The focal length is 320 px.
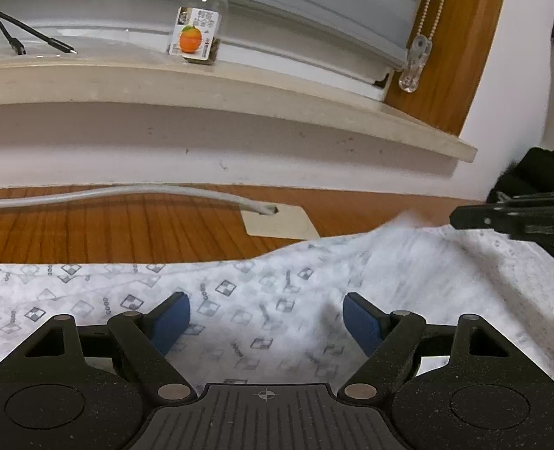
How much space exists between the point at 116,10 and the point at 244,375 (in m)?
0.323

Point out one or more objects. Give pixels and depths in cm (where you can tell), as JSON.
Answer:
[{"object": "wooden table", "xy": [90, 232], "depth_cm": 19.3}, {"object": "white card", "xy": [281, 222], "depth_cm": 27.8}, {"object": "grey cable", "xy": [90, 195]}, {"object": "white garment", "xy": [90, 300], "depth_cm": 13.5}, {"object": "clear jar", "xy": [200, 29]}, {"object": "window sill", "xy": [217, 88]}]

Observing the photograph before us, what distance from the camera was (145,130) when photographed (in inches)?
9.42

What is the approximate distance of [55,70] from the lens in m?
0.146

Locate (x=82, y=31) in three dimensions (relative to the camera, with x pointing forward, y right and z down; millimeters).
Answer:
(224, -189, -188)

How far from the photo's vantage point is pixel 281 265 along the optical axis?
0.191m

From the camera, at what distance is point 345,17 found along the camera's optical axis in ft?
1.042

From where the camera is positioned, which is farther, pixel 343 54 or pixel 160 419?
pixel 343 54

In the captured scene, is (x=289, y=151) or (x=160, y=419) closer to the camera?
(x=160, y=419)

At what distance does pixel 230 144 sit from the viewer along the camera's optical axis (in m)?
0.285

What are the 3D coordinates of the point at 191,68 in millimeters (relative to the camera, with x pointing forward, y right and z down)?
(207, -62, -115)

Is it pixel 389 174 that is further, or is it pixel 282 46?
pixel 389 174

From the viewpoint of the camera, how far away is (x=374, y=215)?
1.152ft

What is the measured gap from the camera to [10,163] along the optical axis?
19.0 cm

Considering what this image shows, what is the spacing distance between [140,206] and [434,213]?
0.391m

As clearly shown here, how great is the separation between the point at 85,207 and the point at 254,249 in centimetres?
13.5

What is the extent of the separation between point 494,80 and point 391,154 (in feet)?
0.982

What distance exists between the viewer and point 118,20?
0.236 meters
